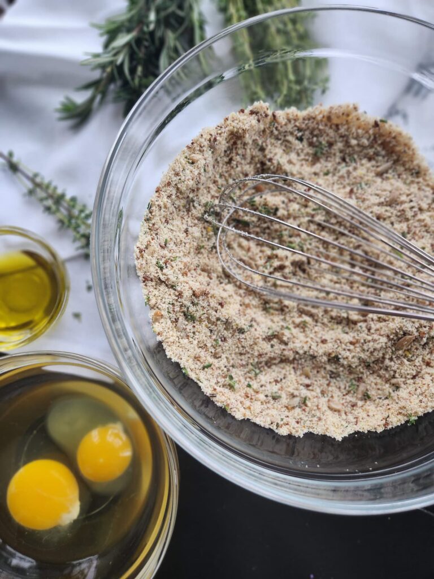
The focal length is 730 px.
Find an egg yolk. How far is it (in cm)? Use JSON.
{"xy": [43, 495], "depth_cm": 37.3}
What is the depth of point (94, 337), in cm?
40.0
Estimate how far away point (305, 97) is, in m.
0.37
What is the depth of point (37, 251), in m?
0.40
